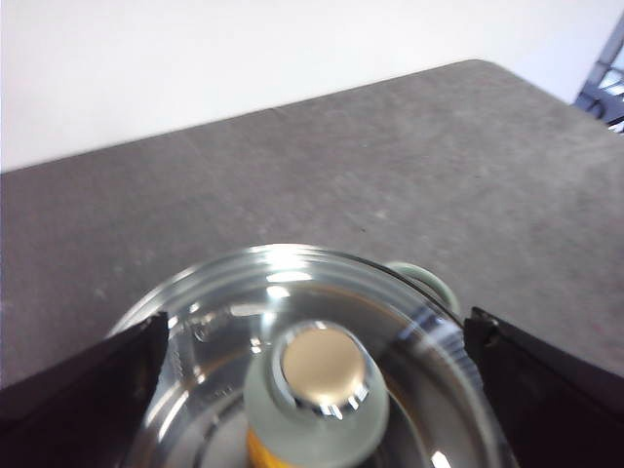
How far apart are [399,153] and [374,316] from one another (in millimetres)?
408

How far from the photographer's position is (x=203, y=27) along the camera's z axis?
581mm

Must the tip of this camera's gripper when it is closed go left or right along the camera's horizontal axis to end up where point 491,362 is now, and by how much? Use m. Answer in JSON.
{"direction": "right", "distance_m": 0.045}

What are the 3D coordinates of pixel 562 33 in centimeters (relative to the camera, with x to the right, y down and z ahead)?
(62.3, -51.7, 114.0)

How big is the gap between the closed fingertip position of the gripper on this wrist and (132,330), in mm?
51

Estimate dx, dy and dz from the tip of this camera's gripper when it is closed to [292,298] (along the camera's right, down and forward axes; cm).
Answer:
(-1.9, 2.0, 18.9)

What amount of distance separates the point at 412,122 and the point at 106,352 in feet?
2.34

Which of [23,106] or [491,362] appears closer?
[491,362]

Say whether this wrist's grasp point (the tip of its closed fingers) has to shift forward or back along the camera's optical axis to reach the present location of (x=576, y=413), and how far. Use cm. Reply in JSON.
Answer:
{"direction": "back", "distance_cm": 4.7}

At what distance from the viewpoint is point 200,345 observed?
0.29m

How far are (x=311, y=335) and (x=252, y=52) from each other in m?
0.54

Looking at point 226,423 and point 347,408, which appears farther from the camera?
point 226,423

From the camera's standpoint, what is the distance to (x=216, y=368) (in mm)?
309

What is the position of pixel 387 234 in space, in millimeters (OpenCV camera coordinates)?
(85, 0, 549)

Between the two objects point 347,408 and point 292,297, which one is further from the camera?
point 292,297

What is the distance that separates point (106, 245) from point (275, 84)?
0.38m

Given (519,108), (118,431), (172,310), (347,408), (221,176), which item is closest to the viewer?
(118,431)

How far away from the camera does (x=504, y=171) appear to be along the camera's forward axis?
0.67 meters

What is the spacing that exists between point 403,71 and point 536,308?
554 millimetres

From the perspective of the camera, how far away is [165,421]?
27.9 cm

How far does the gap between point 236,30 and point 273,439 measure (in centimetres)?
55.9

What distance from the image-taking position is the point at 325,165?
0.63m

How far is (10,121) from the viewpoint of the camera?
520mm

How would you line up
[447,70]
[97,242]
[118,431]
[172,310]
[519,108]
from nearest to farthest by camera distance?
[118,431], [172,310], [97,242], [519,108], [447,70]

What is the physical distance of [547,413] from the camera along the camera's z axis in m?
0.10

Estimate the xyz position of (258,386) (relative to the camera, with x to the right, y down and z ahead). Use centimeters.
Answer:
(-3.0, 7.6, 22.3)

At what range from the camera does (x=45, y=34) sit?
482 mm
